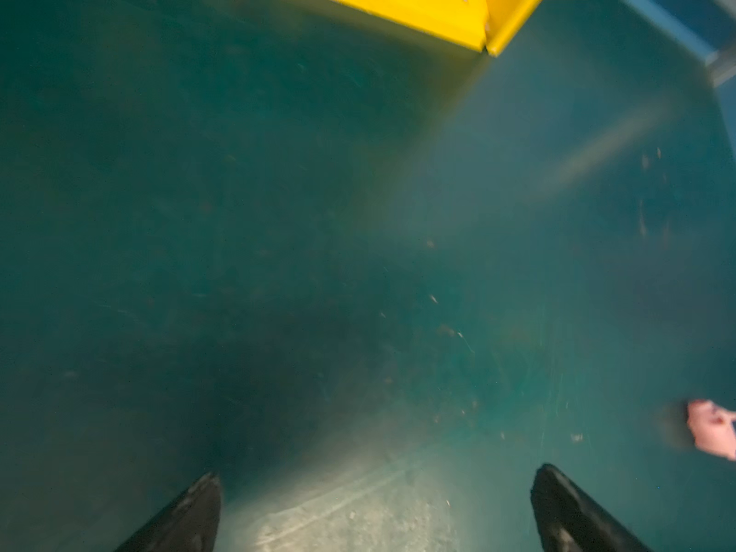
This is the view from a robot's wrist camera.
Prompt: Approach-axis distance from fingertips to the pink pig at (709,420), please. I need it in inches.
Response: 6.0 inches in the pointing direction.

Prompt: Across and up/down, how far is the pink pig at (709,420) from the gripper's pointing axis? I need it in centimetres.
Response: Go 32.4 centimetres to the right and 13.7 centimetres down.

